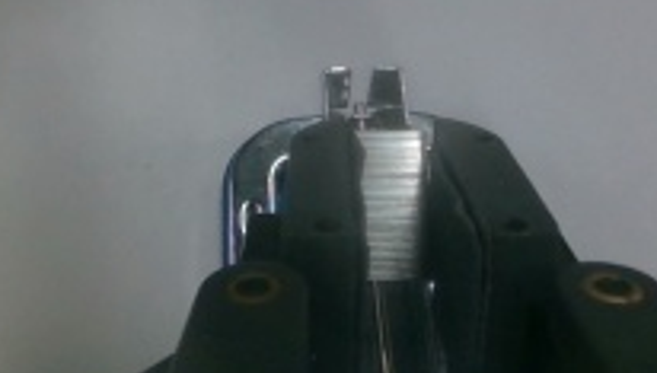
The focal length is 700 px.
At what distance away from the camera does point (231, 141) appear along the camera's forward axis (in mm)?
164

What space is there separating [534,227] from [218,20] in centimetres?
12.6

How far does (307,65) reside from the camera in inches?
6.79

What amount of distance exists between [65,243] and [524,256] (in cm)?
11.2

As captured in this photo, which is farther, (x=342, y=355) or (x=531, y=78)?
(x=531, y=78)

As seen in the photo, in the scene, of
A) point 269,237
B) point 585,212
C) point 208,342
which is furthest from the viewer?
point 585,212

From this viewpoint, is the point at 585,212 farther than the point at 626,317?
Yes

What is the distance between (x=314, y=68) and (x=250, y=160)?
0.047 metres

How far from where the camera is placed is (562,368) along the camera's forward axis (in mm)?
65

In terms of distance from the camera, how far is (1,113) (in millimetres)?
166

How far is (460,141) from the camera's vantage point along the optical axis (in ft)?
0.307

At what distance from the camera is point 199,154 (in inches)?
6.40

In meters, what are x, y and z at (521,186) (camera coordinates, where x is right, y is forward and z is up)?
(0.023, 0.081, 0.000)

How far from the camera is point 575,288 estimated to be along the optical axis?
0.067 metres

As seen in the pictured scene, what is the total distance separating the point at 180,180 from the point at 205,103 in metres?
0.021

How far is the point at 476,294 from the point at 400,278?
0.021 m

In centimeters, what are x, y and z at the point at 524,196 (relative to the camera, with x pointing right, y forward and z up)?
(2.2, 7.9, -0.1)

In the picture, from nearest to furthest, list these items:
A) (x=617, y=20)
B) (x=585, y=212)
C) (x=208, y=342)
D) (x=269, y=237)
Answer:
1. (x=208, y=342)
2. (x=269, y=237)
3. (x=585, y=212)
4. (x=617, y=20)

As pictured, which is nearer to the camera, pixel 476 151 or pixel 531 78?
pixel 476 151

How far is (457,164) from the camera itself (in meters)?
0.088

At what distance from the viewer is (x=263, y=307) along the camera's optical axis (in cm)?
6.6

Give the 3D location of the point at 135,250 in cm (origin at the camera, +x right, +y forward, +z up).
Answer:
(-4.2, 15.3, -1.4)

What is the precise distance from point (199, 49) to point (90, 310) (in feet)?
0.225
